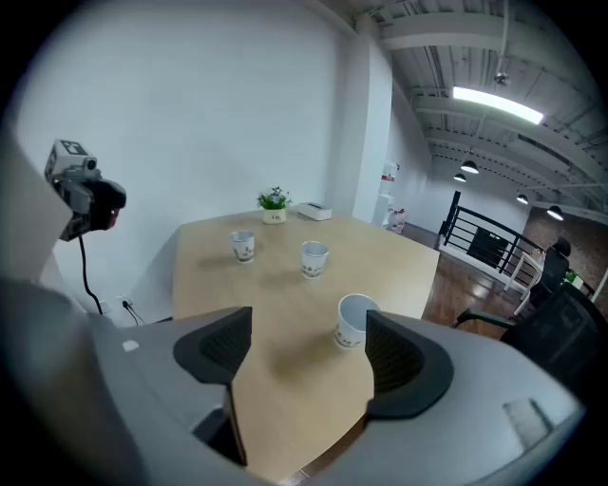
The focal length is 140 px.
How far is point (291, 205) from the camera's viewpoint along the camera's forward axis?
3.668ft

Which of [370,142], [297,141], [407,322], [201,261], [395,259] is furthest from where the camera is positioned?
[370,142]

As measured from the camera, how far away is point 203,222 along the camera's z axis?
27.71 inches

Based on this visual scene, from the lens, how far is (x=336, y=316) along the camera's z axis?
0.934 ft

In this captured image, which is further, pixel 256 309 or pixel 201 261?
pixel 201 261

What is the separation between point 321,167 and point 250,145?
62.9cm

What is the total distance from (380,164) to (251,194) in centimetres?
131.7

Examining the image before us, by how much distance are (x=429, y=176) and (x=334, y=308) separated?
5098mm

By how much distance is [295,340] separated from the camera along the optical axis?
232mm

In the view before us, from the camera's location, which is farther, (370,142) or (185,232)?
(370,142)

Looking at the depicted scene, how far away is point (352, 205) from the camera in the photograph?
127.3 centimetres

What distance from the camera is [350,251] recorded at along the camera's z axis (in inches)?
21.32

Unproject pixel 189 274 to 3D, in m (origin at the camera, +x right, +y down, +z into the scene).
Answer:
(-0.334, 0.097, 0.344)

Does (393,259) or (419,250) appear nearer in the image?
(393,259)

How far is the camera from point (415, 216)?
4.03 metres

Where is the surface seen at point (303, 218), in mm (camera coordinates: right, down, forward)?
(-9, -135, 845)

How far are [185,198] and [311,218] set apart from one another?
2.408 feet

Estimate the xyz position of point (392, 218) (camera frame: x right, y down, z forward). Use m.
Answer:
(1.690, -0.438, 2.494)

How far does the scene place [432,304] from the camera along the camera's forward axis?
4.357ft

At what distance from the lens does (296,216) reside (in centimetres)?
86.7

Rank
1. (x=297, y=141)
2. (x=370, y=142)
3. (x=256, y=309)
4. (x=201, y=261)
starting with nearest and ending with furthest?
(x=256, y=309) < (x=201, y=261) < (x=297, y=141) < (x=370, y=142)

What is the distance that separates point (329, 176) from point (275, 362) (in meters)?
1.35

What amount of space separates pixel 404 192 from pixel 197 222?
3862mm
